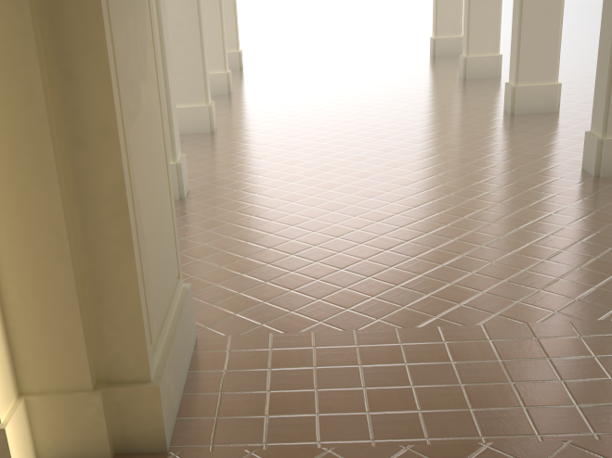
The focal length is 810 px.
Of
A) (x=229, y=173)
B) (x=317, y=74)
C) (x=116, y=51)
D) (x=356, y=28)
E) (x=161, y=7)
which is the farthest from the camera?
(x=356, y=28)

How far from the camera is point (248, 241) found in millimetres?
7831

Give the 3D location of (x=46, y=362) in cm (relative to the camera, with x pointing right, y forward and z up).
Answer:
(-137, 417, -70)

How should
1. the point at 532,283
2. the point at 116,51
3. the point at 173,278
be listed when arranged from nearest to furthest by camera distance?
1. the point at 116,51
2. the point at 173,278
3. the point at 532,283

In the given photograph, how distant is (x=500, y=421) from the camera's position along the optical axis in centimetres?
461

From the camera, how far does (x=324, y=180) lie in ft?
32.4

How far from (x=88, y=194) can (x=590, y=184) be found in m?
6.61

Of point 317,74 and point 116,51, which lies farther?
point 317,74

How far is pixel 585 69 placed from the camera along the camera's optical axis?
670 inches

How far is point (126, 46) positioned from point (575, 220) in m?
5.19

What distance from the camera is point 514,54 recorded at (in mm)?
12889

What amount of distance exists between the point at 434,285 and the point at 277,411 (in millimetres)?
2242

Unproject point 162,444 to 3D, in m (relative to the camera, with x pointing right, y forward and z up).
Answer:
(-0.80, 4.39, -1.20)

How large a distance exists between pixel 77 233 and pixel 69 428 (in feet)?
3.57

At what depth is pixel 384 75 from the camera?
58.5 feet

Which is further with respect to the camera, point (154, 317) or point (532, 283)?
point (532, 283)

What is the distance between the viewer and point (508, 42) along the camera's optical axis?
2226 centimetres

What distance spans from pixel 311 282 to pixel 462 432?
2.49m

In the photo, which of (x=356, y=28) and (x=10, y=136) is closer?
(x=10, y=136)

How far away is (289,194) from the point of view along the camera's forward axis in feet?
30.7

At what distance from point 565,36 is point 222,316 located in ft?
62.3

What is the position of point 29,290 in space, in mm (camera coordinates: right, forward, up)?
(-1408, 4044, -311)

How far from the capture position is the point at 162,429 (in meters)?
4.36
